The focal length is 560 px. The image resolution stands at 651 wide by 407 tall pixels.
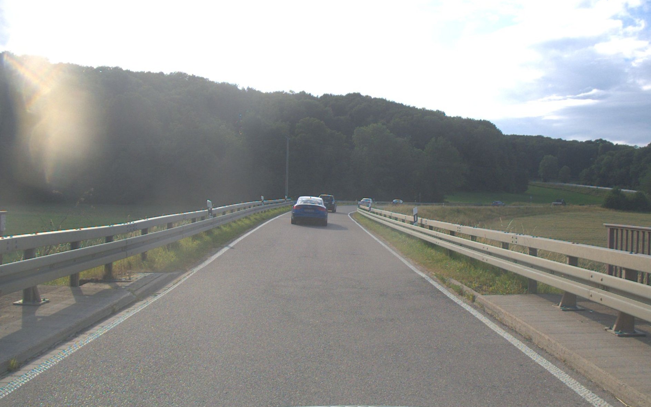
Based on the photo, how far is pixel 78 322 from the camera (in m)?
6.18

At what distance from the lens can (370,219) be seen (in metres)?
32.5

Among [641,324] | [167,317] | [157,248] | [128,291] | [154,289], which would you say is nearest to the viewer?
[641,324]

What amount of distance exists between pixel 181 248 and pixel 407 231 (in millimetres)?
9289

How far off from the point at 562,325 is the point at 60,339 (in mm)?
5190

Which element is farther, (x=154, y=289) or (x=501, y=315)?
(x=154, y=289)

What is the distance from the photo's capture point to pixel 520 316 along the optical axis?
6620 mm

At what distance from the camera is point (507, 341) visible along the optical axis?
5.83 metres

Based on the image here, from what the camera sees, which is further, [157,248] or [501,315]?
[157,248]

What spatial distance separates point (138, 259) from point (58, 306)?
15.0ft

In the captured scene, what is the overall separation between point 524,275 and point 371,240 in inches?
376

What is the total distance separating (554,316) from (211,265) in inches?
275

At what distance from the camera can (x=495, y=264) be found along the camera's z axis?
33.0ft

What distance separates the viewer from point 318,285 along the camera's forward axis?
914 cm

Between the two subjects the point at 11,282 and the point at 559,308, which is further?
the point at 559,308

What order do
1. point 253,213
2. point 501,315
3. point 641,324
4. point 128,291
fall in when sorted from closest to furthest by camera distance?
point 641,324 → point 501,315 → point 128,291 → point 253,213

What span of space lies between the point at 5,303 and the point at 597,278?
6.76m

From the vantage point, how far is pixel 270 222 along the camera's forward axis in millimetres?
25006

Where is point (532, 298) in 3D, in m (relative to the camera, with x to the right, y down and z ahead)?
(2.77, 1.21, 7.45)

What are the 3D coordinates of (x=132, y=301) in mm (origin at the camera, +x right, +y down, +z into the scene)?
(-2635, 1279, 7652)

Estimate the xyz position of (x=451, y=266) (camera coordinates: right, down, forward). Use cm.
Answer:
(253, 122, 1120)

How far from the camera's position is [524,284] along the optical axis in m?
8.52

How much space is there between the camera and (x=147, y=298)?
25.8 ft
